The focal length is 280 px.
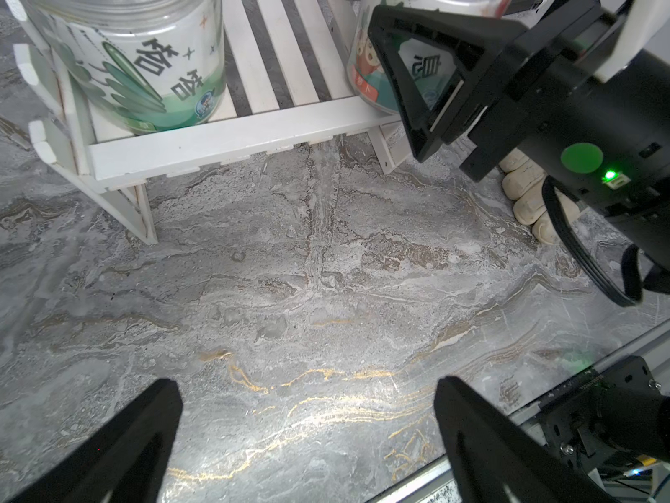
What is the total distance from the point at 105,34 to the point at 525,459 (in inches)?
7.02

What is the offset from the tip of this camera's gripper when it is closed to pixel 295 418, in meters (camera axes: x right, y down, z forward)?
(-0.030, 0.105, 0.180)

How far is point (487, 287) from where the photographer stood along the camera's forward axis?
384 millimetres

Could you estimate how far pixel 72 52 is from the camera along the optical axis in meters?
0.104

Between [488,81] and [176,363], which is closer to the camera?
[488,81]

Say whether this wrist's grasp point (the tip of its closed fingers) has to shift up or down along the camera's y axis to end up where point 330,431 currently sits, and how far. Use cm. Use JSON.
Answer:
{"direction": "down", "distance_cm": 12.0}

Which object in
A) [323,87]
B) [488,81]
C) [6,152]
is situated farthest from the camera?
[6,152]

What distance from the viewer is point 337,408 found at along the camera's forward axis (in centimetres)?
29.3

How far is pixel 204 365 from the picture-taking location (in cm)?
25.8

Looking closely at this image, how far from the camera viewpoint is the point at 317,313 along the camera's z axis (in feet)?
0.997

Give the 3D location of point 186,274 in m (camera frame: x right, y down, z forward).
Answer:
(-0.148, 0.021, 0.266)

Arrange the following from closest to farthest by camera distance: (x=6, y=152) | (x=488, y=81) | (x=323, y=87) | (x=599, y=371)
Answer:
1. (x=488, y=81)
2. (x=323, y=87)
3. (x=6, y=152)
4. (x=599, y=371)

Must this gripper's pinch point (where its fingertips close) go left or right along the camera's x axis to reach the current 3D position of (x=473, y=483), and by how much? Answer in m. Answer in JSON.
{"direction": "right", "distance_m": 0.048}

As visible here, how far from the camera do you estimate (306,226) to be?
31.8 cm

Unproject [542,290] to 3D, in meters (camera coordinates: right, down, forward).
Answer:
(0.279, 0.048, 0.414)

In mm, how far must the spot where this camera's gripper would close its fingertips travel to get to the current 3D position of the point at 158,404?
47

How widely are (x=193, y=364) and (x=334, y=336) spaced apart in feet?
0.459

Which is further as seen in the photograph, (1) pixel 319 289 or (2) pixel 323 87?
(1) pixel 319 289

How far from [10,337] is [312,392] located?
10.42 inches

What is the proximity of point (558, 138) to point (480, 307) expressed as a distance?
0.266m

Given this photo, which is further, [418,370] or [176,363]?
[418,370]

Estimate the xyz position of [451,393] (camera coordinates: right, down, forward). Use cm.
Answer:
(3.6, 4.2, 9.6)

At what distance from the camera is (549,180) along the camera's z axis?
0.586ft

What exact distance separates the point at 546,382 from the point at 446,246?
0.650 feet

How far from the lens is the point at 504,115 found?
0.145m

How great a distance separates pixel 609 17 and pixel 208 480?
0.379 metres

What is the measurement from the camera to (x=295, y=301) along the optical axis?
0.298 metres
